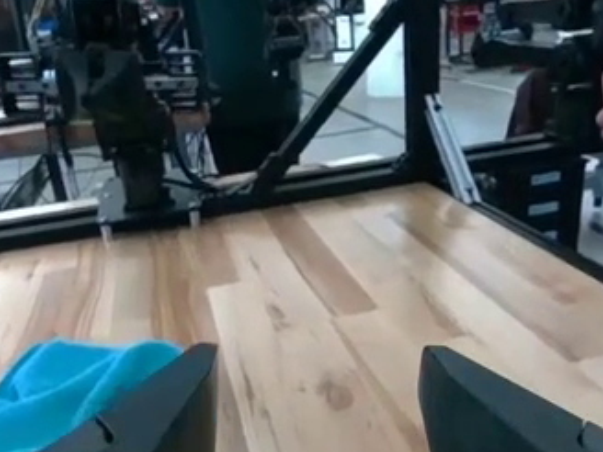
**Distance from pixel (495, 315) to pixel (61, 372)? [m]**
The 3D distance between pixel (61, 372) and pixel (495, 315) comes to 0.321 m.

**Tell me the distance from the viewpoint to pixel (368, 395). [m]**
The depth of pixel (368, 395) is 0.377 m.

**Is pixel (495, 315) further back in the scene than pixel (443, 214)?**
no

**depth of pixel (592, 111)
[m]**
From the lens, pixel (592, 111) is about 0.829 m away.

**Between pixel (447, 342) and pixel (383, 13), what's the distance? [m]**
distance from pixel (447, 342) to pixel (383, 13) is roughly 0.454 m

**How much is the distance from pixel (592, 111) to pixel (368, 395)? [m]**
Pixel (368, 395) lies at a distance from pixel (592, 111) of about 0.628 m.

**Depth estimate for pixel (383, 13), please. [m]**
Measured from the camera, pixel (383, 13) is 0.735 m away.

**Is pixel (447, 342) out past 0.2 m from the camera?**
yes

